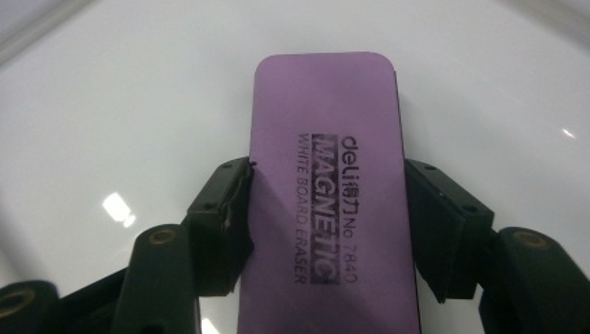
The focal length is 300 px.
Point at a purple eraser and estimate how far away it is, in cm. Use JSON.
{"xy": [329, 280], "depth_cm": 7.8}
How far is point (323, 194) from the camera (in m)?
0.084
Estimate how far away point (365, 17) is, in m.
0.149
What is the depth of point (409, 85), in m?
0.136
